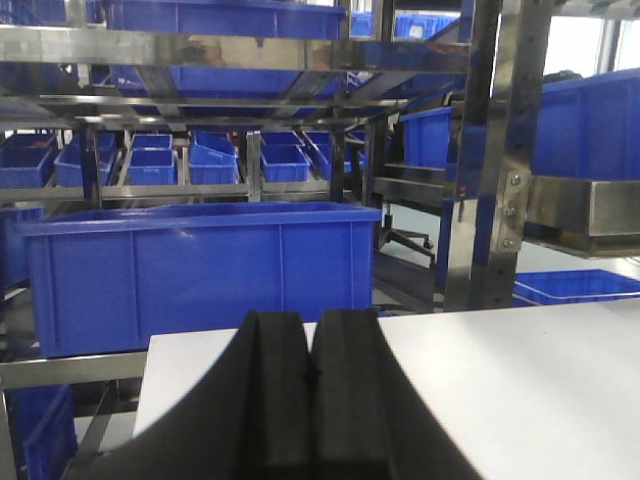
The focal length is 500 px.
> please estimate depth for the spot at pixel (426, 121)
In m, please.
1.329 m
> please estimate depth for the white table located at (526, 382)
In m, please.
0.530 m
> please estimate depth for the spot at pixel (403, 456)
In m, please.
0.071 m
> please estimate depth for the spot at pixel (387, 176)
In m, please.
1.363 m
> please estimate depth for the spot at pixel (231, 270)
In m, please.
0.674 m
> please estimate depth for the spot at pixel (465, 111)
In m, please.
0.688 m
